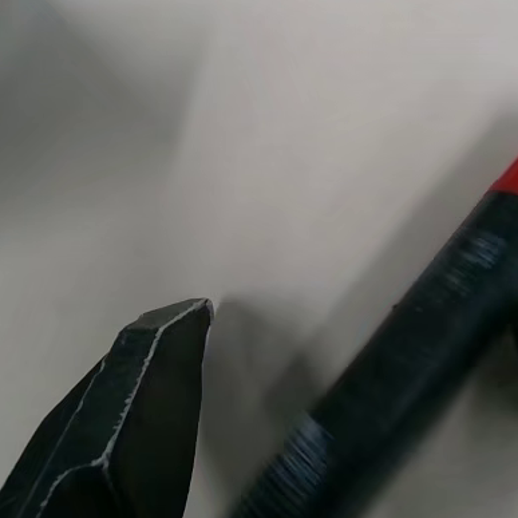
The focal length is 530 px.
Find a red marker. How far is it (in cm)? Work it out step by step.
Location: (416, 359)
Opposite edges: (400, 302), (474, 362)
Apparent size = √((474 - 400)² + (362 - 302)²) = 95 px
Physical size ≈ 1.6 cm
Distance from the camera = focal length × physical size / apparent size = 530 × 1.6 / 95 = 8.9 cm
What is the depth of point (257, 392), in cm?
10.4
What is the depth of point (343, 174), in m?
0.124
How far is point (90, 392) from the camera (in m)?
0.065
